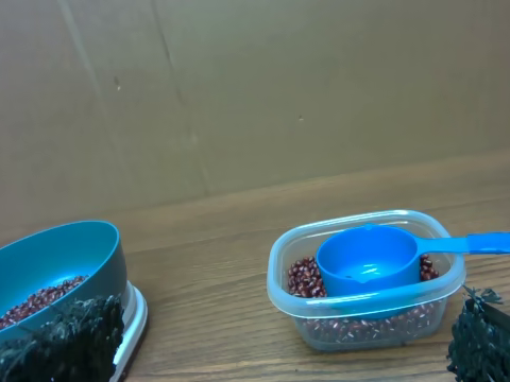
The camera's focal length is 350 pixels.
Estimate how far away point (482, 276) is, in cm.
34.3
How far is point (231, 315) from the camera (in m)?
0.359
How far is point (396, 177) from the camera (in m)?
0.584
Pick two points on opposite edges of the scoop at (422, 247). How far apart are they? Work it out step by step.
True size ≈ 15.5 cm
Edge pixels: (319, 267), (508, 232)
Size in pixels = √((508 − 319)² + (267 − 232)²) = 192 px
